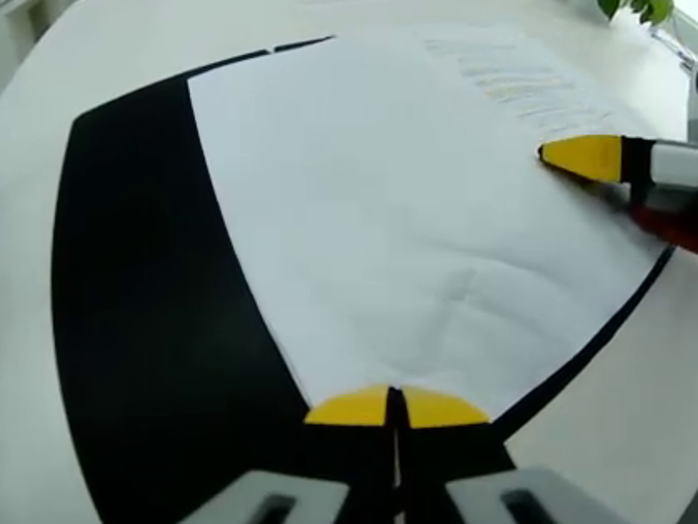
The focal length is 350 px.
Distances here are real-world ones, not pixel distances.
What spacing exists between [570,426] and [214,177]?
0.215m

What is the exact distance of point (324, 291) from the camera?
0.480 ft

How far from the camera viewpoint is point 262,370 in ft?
0.429

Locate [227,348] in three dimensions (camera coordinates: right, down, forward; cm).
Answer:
(-5.0, 3.6, 13.4)

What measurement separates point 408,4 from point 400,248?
0.382 m

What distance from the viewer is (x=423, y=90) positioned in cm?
22.4

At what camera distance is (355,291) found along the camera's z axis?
14.7 cm

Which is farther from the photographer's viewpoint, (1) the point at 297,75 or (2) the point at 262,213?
(1) the point at 297,75

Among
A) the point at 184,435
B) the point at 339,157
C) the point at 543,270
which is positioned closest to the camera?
the point at 184,435

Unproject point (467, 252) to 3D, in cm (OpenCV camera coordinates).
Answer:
(5.4, -0.4, 15.6)

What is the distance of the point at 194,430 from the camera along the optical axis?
0.116 meters

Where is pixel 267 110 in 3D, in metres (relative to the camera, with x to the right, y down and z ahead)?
(-0.055, -0.097, 0.210)

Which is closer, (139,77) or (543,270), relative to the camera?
(543,270)

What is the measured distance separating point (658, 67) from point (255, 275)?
32.46 inches

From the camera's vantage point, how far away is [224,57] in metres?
0.256

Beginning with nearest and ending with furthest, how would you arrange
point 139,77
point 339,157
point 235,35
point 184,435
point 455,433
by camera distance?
point 455,433
point 184,435
point 339,157
point 139,77
point 235,35

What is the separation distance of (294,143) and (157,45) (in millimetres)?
248

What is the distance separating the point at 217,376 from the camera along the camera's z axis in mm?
128

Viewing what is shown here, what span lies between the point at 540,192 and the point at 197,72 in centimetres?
27.3

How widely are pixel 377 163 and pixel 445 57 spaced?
0.153 meters

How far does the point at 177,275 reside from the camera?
149mm

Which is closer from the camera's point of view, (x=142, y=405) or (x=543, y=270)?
(x=142, y=405)

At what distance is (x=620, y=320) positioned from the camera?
5.68 inches
